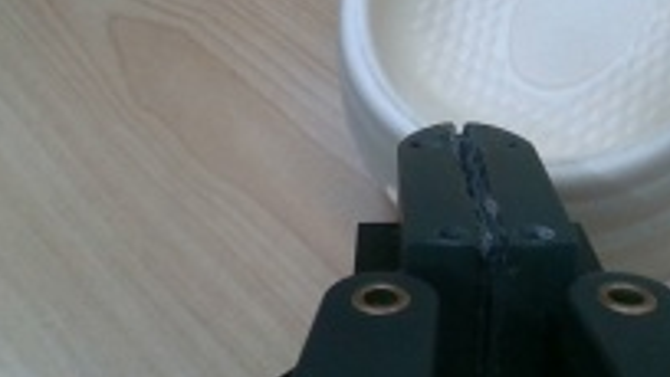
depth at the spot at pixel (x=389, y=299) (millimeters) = 73
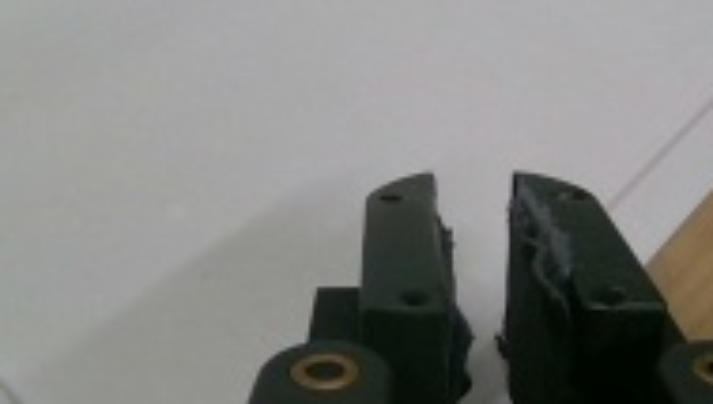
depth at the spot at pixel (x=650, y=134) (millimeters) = 127
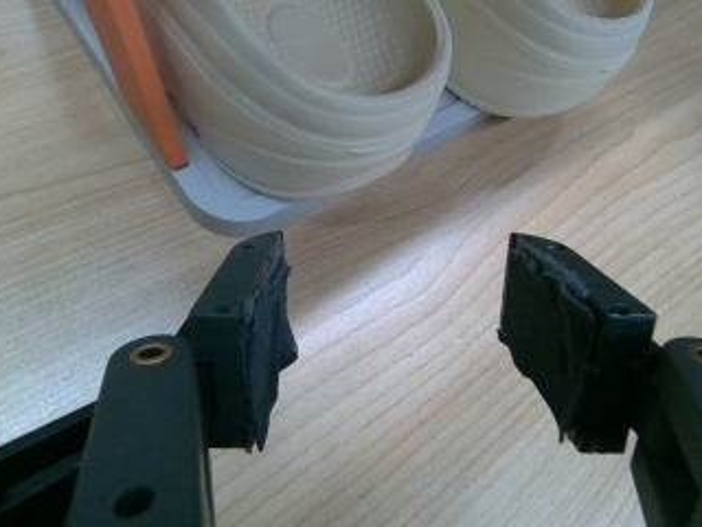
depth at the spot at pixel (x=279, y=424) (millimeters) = 152
